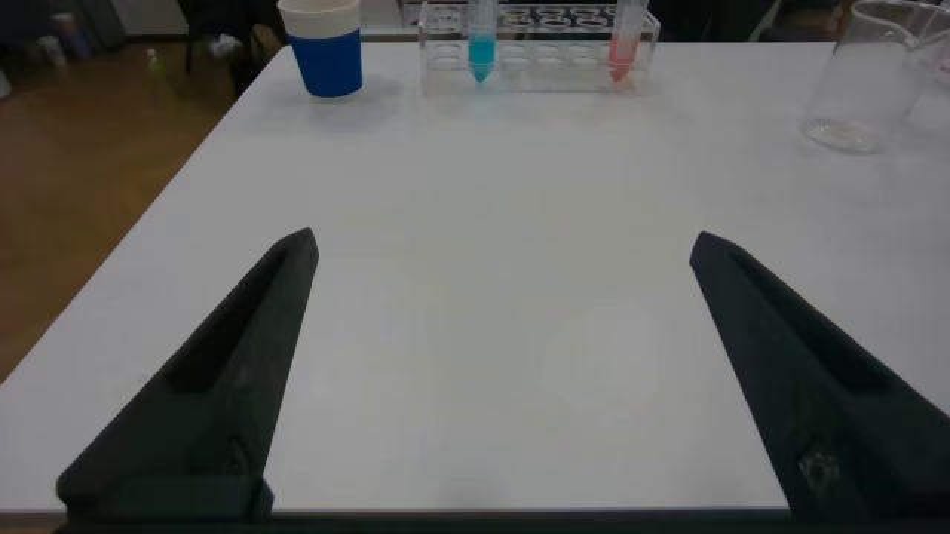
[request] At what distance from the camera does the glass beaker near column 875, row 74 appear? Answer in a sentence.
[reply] The distance between the lens and the glass beaker near column 875, row 74 is 37.9 cm.
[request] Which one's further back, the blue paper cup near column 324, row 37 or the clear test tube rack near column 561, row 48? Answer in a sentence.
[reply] Of the blue paper cup near column 324, row 37 and the clear test tube rack near column 561, row 48, the camera is farther from the clear test tube rack.
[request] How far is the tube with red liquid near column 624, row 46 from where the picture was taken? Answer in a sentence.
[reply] In camera coordinates, the tube with red liquid near column 624, row 46 has a depth of 48.4 cm.
